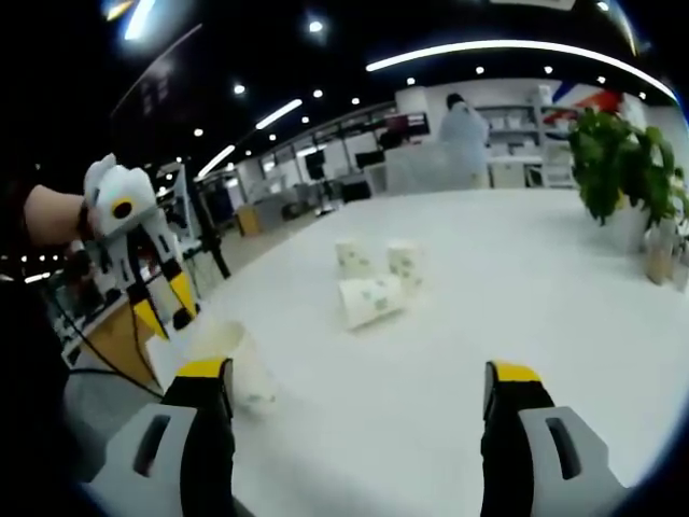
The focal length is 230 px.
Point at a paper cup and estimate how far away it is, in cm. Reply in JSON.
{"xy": [369, 298], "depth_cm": 29.2}
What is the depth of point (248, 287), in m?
0.56
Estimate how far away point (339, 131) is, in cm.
492.0
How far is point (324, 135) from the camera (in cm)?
508.4
